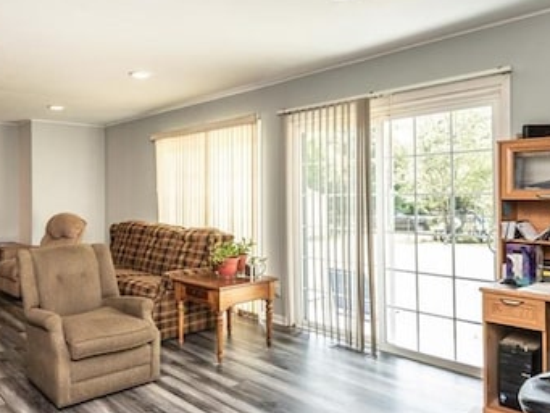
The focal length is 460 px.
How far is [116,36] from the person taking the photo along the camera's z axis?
3.04 metres

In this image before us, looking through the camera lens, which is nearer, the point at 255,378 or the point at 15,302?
the point at 255,378

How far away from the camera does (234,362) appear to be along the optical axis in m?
3.67

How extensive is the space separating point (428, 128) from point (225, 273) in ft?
6.47

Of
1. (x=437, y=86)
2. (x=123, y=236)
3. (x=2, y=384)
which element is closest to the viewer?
(x=2, y=384)

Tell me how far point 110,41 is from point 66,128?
157 inches

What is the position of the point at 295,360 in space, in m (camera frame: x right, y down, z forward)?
(0.13, 1.22, 3.78)

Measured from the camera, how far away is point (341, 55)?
3.90 m

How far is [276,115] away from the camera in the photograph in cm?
469

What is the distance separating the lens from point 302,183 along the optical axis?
4.51 meters

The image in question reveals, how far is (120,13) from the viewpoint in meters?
2.66

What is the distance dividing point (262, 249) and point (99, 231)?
3.53 m

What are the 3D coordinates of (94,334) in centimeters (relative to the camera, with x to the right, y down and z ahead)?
(-115, 82, 277)

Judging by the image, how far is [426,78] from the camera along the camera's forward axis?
12.2 ft

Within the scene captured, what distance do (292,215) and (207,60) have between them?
1671 millimetres

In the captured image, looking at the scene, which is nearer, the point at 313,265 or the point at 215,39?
the point at 215,39

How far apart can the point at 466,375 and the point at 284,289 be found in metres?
1.66

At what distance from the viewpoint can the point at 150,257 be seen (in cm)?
486

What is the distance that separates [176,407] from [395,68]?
3.00 m

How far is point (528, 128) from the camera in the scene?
10.3 ft

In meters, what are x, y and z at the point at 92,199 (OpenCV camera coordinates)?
(-2.94, -0.12, 6.93)

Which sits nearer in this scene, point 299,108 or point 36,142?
point 299,108

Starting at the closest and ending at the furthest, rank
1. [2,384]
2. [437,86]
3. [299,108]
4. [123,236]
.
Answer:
1. [2,384]
2. [437,86]
3. [299,108]
4. [123,236]
